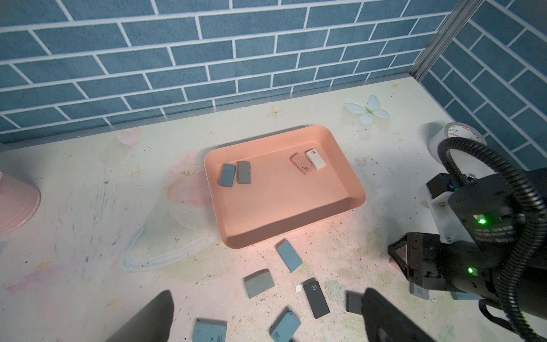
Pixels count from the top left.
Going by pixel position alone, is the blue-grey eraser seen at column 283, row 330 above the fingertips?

no

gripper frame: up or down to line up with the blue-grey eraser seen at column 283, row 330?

down

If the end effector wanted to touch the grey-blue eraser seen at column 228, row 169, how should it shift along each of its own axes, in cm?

7.8 left, 6.5 down, 29.9 forward

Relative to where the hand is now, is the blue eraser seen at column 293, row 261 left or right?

right

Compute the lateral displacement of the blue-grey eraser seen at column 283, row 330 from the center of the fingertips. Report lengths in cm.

2.5 right

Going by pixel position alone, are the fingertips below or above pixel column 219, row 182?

below

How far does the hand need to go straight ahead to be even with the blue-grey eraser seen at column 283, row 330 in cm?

9.8

